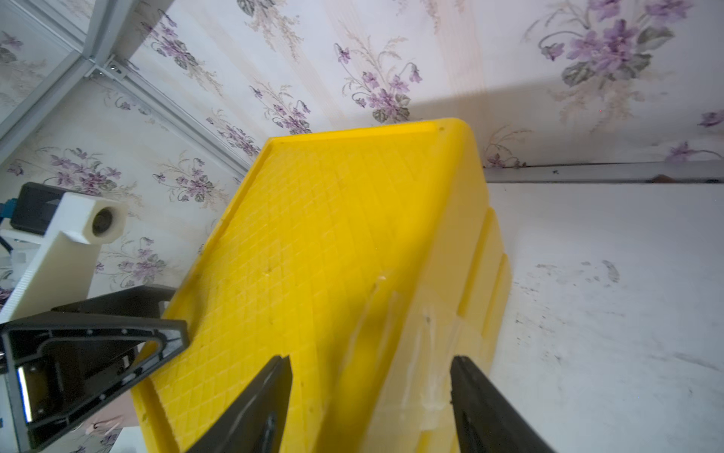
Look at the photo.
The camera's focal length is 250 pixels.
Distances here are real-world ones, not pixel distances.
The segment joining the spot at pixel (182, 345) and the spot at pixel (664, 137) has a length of 47cm.
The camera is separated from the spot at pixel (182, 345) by 17cm.
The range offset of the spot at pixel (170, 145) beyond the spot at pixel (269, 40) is 26cm.
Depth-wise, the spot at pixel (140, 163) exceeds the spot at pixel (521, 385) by 34cm.
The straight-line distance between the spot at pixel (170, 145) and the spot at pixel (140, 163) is 7cm.
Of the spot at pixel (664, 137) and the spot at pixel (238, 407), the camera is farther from the spot at pixel (664, 137).
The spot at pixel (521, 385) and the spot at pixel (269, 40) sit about 49cm from each other.
